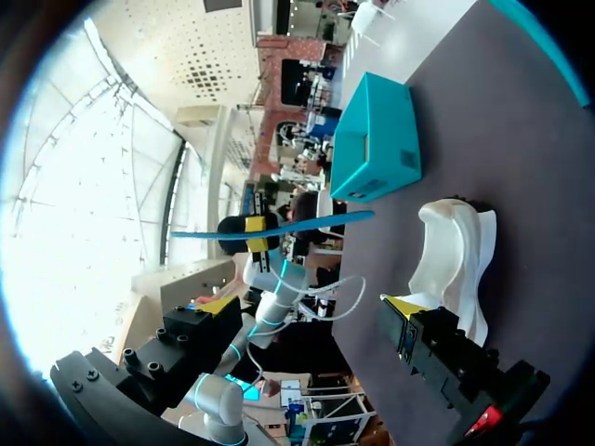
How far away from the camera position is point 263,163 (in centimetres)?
647.2

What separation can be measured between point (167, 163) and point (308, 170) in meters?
5.571

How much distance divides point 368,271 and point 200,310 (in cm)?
62.1

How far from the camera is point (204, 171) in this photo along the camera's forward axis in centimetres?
630.7

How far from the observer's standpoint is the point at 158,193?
5.450 meters

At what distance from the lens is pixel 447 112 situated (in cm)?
28.0

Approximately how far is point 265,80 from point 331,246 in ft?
18.974

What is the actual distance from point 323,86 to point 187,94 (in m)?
4.985

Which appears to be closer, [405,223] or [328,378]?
[405,223]

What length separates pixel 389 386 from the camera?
34.8cm

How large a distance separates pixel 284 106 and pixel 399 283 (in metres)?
6.876

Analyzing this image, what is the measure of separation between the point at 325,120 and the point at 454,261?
15.731ft

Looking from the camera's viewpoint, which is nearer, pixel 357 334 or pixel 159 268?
pixel 357 334

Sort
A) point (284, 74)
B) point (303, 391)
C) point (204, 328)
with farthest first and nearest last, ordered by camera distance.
point (284, 74) > point (303, 391) > point (204, 328)

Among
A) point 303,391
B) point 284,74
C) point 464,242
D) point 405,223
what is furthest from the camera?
point 284,74

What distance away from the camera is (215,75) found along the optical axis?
445.9 cm

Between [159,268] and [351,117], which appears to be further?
[159,268]

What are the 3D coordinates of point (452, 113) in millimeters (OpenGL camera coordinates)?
(283, 231, -266)

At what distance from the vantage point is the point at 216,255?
283.61 inches

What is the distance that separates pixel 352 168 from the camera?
738 mm

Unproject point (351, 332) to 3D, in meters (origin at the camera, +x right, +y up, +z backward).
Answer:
(0.158, -0.407, -0.680)

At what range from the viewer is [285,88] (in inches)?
207.13

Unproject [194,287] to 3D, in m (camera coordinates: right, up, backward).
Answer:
(-4.138, -2.102, -5.831)
